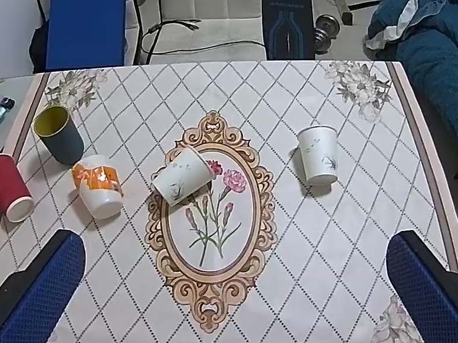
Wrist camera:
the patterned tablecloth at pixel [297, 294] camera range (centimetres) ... 51
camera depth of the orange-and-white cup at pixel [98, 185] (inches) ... 22
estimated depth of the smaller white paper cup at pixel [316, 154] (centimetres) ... 60
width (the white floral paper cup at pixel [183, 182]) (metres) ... 0.06
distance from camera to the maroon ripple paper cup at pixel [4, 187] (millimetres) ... 548
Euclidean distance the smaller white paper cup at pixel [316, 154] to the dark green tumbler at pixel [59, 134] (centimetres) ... 44
